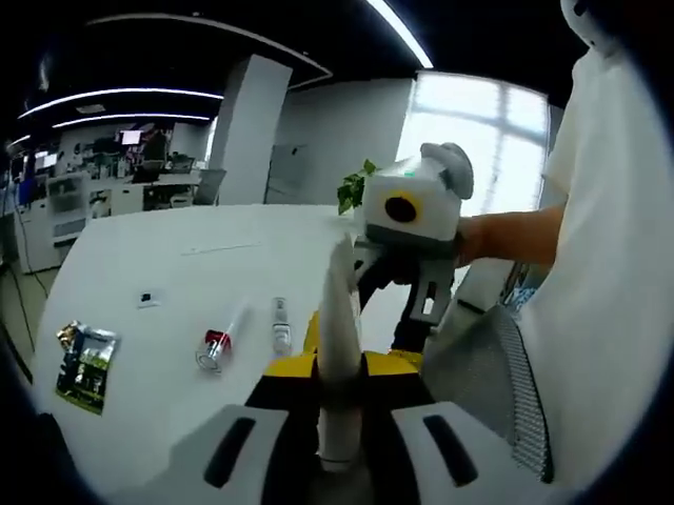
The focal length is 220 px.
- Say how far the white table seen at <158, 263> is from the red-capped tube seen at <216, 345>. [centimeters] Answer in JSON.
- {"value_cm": 35.9}
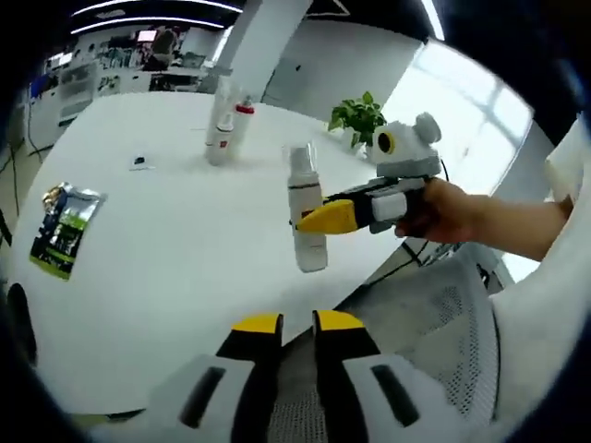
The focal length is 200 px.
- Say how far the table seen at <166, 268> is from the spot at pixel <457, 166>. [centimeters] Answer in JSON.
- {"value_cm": 259.2}
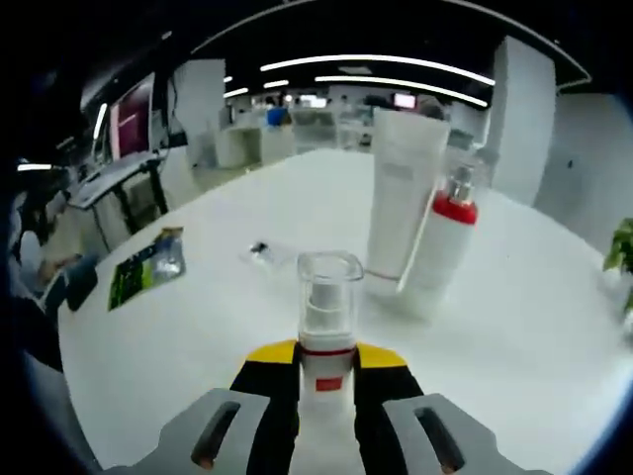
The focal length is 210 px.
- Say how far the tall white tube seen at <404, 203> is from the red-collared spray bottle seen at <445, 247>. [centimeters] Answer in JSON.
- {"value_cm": 4.9}
